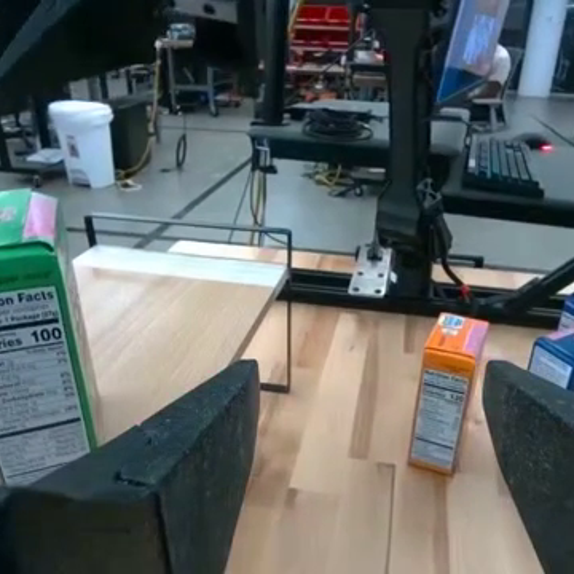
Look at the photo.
Measure the straight-line distance from the green box @ (0, 271) to the orange box @ (455, 343). Report lengths in inches.
12.7 in
In this picture, how far from the camera is the orange box @ (455, 343) (inches)?
16.4 in
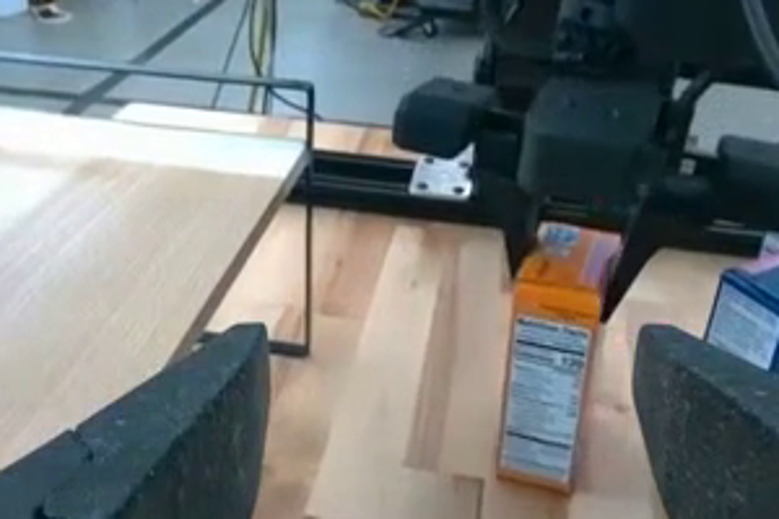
Measure the straight-line distance from the plank @ (63, 247) to the orange box @ (564, 271). Report lengths in inches.
9.1 in
In this picture, how far from the camera is the plank @ (63, 247) (inches)?
14.0 in
